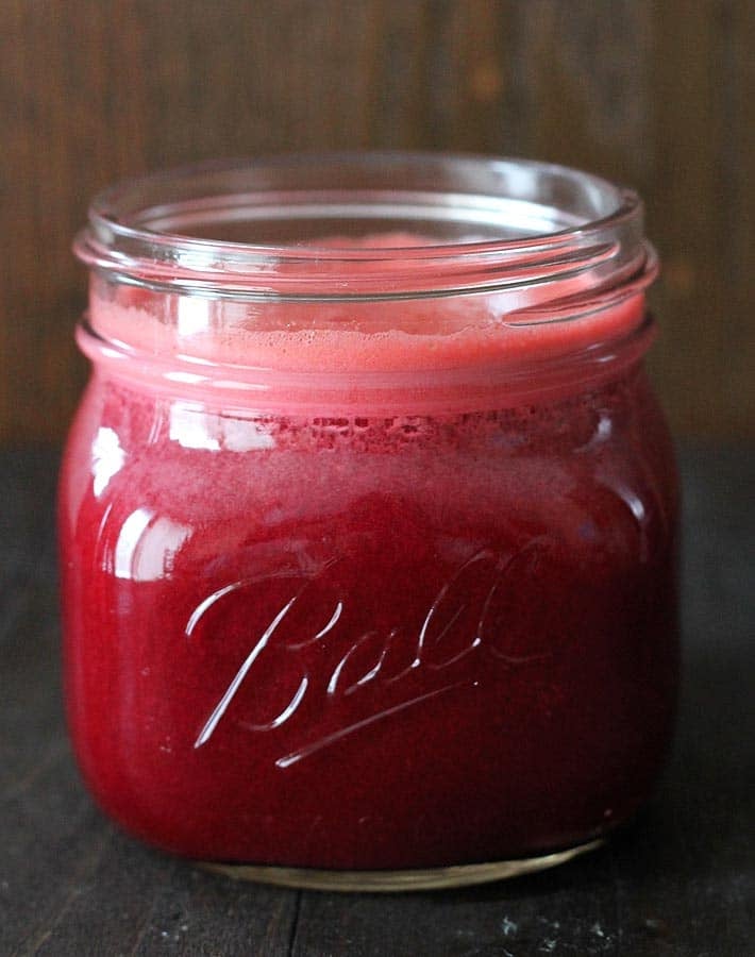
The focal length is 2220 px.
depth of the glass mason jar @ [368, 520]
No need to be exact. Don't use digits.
Thirty centimetres.
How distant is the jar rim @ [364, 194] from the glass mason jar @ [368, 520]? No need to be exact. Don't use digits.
Ten centimetres.
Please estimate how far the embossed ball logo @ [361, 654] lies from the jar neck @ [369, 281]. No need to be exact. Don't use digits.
Five centimetres.
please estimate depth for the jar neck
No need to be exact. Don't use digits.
Thirty centimetres.
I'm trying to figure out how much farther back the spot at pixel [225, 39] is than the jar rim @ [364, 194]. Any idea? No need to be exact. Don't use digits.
Nine centimetres.
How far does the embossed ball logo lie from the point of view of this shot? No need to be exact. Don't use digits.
Thirty centimetres.
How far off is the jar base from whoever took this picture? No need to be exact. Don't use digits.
Thirty-one centimetres.
